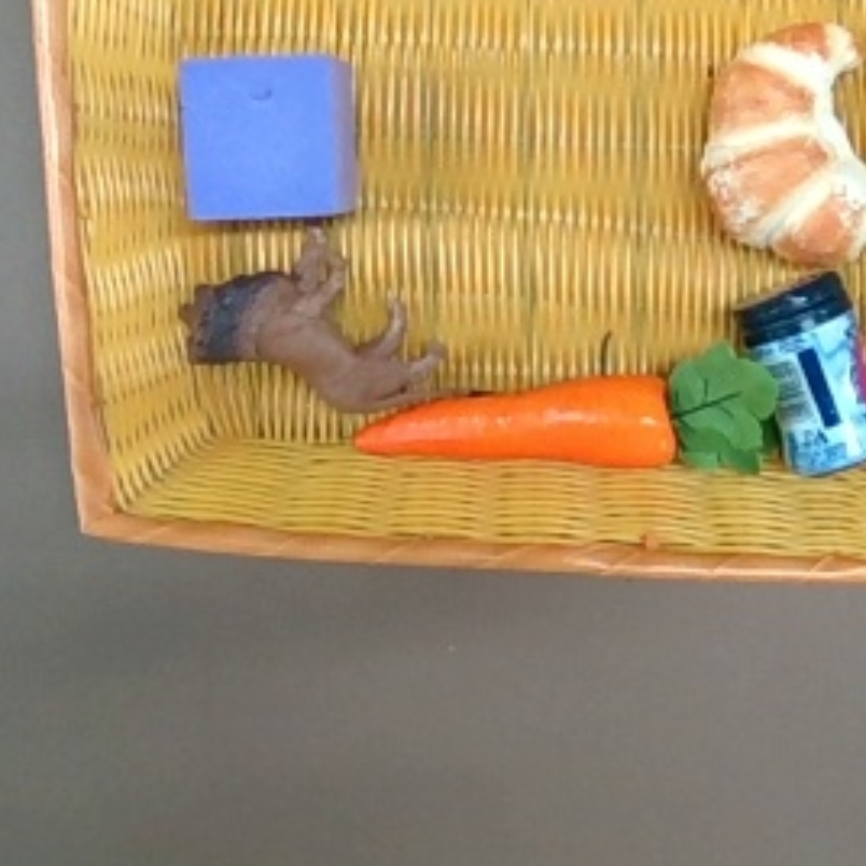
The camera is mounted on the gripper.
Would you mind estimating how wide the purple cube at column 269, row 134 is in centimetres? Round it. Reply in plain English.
The true width of the purple cube at column 269, row 134 is 7 cm.

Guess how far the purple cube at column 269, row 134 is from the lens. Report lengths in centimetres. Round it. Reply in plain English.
The z-distance from the camera to the purple cube at column 269, row 134 is 49 cm.

